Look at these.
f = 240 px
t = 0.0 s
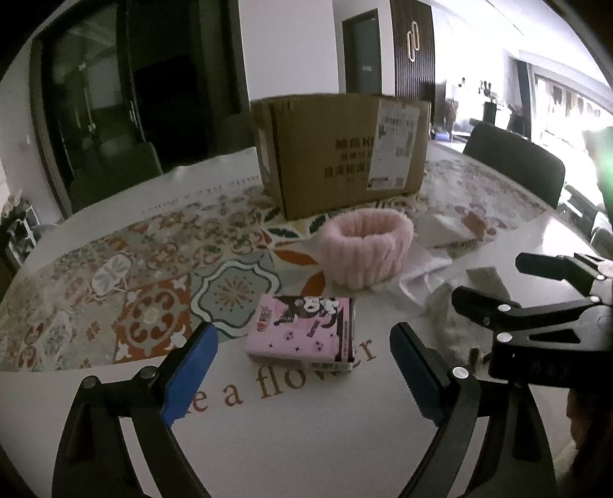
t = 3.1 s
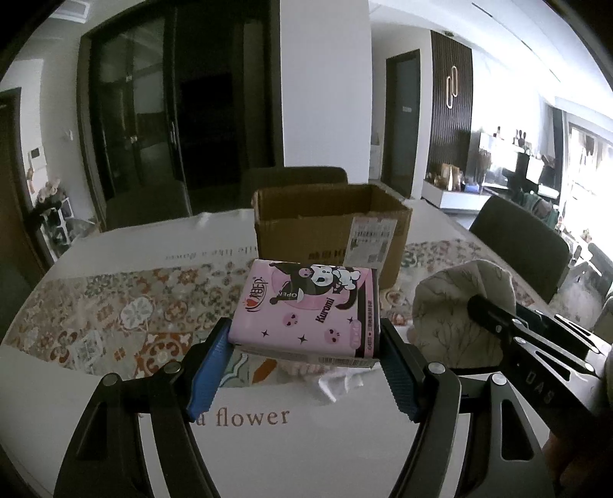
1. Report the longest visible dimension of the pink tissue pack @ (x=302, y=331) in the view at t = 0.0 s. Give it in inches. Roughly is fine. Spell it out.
Three inches.
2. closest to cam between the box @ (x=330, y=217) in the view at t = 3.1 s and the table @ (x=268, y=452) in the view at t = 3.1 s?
The table.
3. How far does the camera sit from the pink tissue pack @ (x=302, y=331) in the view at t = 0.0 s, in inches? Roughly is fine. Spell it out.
Six inches.
